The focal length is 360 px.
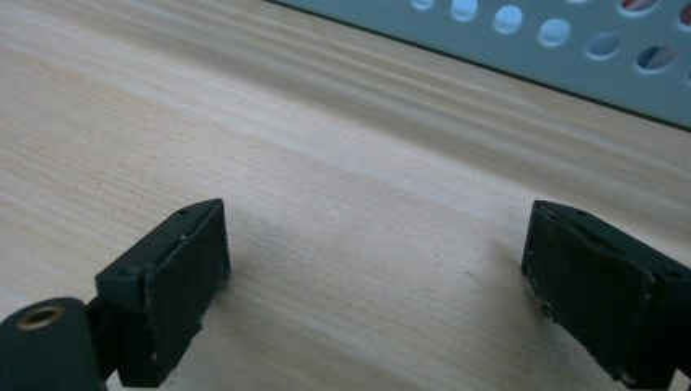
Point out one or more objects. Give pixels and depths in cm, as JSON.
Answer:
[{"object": "wooden table", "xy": [326, 163], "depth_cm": 11.8}]

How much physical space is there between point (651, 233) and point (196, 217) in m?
0.13

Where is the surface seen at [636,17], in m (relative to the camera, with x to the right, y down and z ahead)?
(0.083, -0.051, 0.101)

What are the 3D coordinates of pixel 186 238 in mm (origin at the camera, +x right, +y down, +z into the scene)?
(-31, 9, 69)

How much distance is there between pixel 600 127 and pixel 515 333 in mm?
82

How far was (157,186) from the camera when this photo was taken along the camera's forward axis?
114 millimetres

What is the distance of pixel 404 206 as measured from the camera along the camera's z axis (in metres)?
0.11

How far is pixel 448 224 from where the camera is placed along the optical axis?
107 millimetres

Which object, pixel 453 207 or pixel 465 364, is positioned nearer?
pixel 465 364

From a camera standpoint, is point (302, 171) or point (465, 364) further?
point (302, 171)

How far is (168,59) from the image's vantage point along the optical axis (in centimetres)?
14.2

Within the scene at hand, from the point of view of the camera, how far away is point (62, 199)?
112mm

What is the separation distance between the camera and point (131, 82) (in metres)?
0.14

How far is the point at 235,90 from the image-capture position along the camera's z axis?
134 mm

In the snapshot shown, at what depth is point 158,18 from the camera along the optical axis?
15.5cm

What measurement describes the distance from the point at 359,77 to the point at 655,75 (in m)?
0.10

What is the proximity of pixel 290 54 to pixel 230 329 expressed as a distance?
0.10 m

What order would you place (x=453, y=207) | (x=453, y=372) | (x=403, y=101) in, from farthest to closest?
(x=403, y=101), (x=453, y=207), (x=453, y=372)
